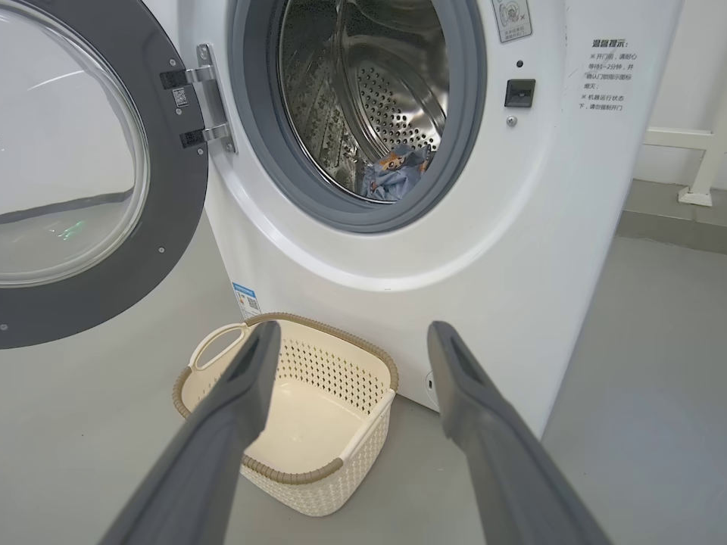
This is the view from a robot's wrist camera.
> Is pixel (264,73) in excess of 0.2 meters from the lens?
Yes
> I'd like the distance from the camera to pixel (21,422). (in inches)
24.1 inches
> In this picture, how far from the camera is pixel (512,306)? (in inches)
15.2 inches
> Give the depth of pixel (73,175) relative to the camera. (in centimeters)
38.2 centimeters
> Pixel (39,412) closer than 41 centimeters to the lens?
No
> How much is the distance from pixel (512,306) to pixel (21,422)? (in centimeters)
82.3 centimeters
